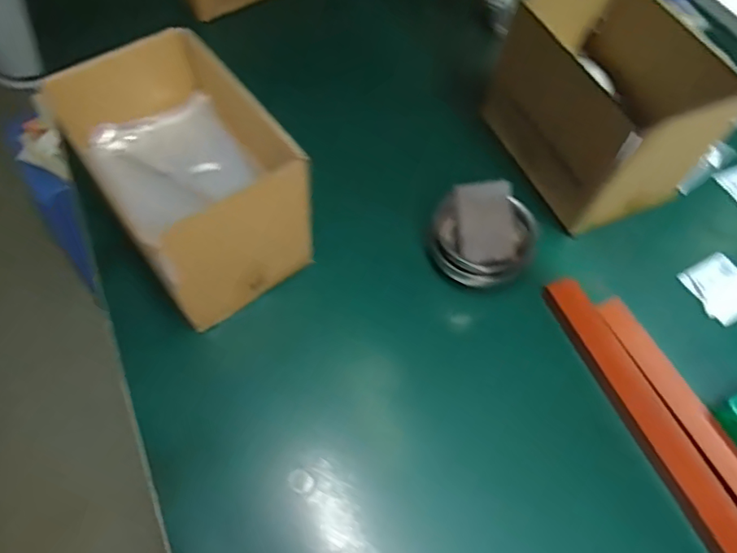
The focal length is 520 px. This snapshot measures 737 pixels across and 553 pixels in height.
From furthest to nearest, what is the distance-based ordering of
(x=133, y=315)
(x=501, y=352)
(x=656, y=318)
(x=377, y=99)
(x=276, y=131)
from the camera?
(x=377, y=99), (x=501, y=352), (x=656, y=318), (x=133, y=315), (x=276, y=131)

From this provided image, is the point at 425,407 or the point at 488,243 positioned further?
the point at 425,407

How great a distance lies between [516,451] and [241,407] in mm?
409

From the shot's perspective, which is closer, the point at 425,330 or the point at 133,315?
the point at 133,315

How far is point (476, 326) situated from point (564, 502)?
0.272 meters

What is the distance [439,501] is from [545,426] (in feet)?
0.650

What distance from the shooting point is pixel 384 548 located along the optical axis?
0.768 m

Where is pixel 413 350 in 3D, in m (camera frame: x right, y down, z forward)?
(0.071, 0.120, 0.810)

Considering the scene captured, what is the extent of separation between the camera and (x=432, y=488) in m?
0.781

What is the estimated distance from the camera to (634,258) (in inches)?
29.06

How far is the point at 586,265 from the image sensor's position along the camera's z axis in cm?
74.3

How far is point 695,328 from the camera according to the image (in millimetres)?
678

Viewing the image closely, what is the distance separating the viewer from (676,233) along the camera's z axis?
29.51 inches

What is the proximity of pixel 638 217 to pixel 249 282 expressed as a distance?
555mm

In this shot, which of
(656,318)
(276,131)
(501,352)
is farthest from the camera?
(501,352)

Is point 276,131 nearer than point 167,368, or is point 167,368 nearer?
point 276,131

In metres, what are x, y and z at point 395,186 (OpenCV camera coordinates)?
(0.057, -0.188, 1.137)

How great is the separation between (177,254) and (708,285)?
672mm

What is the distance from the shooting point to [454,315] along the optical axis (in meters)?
0.790

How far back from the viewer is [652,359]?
0.614 meters

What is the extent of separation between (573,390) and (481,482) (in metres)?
0.194

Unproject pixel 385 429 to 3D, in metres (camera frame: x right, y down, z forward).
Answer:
(0.028, 0.247, 0.808)

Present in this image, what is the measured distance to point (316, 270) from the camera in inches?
29.70
